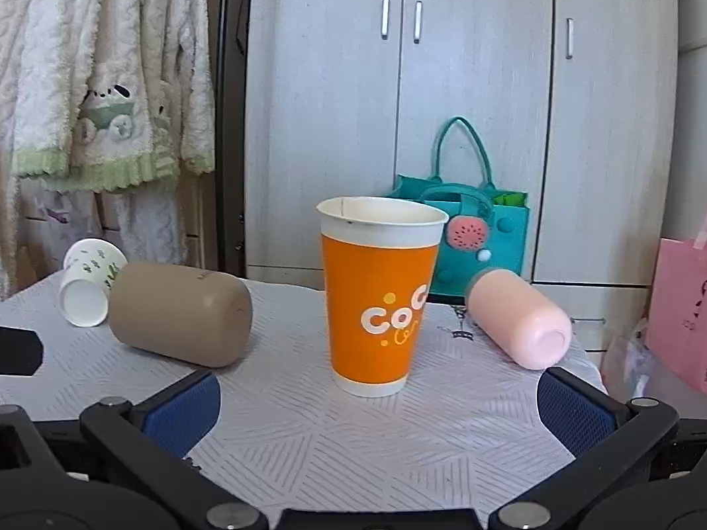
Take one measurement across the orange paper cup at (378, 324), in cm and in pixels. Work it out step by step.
Physical size ≈ 14.9 cm
Edge pixels: (377, 395), (381, 197)
Size in the image = sqrt((381 - 377)^2 + (395 - 197)^2) = 198 px
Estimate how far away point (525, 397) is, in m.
0.37
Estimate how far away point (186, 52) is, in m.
0.98
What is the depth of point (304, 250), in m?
1.18
